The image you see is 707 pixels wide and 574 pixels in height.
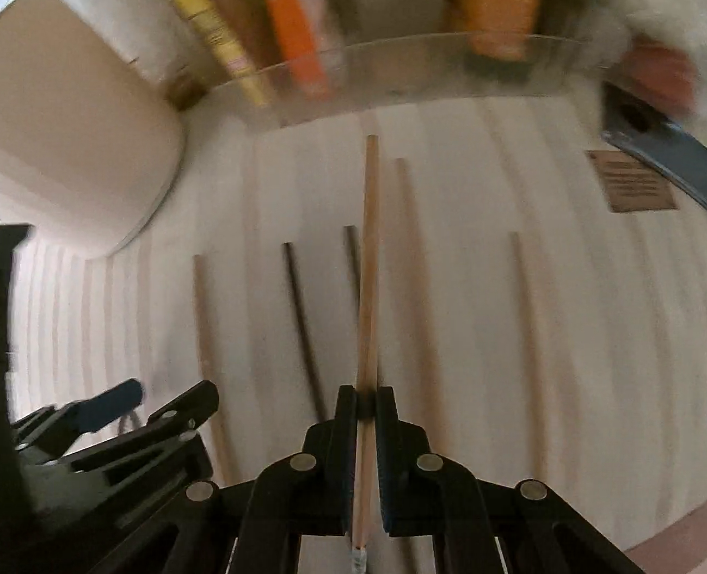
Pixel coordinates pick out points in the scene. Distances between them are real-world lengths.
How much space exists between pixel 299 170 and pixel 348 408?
129 mm

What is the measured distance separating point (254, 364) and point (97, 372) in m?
0.136

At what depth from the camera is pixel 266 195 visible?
6.86 inches

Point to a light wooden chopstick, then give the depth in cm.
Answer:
(370, 266), 11.3 cm

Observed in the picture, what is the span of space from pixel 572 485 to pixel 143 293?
0.261 meters

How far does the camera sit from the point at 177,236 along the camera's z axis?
182 mm

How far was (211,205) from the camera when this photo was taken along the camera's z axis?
0.181 meters

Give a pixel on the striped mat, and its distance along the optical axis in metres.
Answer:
(639, 321), 0.121 metres

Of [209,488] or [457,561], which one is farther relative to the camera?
[209,488]

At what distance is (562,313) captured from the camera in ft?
0.432

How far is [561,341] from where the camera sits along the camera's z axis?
0.425 ft

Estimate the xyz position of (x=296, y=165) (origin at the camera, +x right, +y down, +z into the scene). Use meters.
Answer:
(-0.031, -0.067, 0.174)

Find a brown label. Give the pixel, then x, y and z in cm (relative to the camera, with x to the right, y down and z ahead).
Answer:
(634, 189), at (15.8, -6.0, 13.5)

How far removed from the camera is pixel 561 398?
12.4cm

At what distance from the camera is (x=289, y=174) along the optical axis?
0.571ft

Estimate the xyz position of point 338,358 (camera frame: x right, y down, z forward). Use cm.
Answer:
(-0.7, 3.2, 14.8)

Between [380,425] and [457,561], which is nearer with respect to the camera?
[457,561]

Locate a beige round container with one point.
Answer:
[57, 147]

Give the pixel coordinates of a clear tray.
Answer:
(422, 66)

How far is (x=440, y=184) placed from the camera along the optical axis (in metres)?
0.156

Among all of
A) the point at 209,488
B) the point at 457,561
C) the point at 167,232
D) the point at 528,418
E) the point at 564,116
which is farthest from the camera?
the point at 167,232

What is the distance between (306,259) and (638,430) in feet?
0.628
